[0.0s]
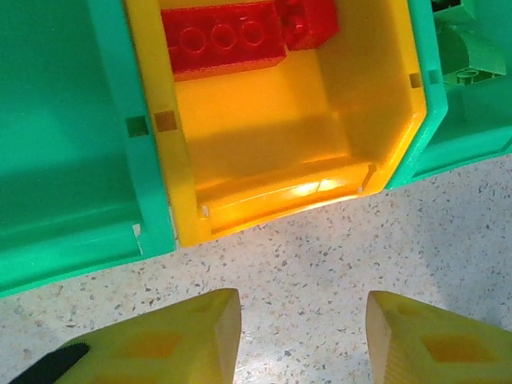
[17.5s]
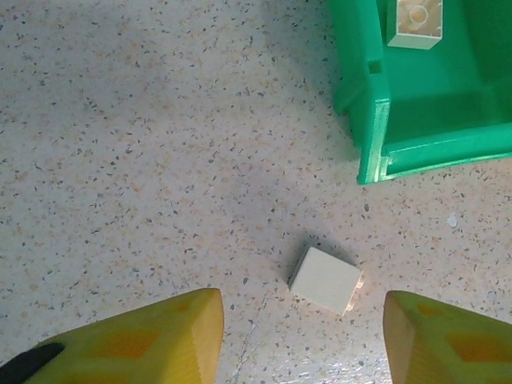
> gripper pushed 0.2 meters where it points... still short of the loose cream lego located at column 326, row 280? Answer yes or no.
No.
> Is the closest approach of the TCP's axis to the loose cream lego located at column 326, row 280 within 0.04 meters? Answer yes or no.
No.
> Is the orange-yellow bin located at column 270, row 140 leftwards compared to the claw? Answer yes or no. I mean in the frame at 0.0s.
Yes.
